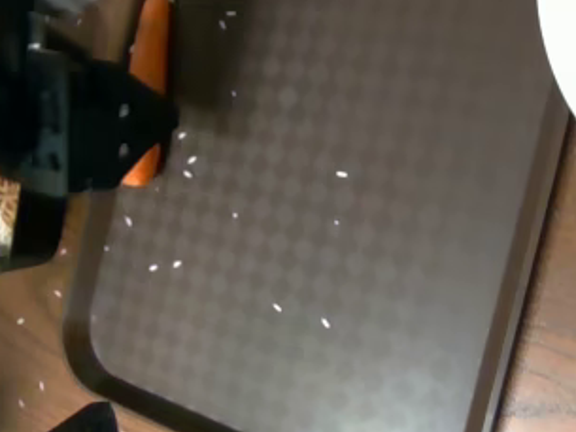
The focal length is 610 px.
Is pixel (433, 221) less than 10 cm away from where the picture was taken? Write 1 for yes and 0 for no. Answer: 0
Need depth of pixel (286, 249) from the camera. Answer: 37.5 cm
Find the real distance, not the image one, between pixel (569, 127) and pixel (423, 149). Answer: 7.8 cm
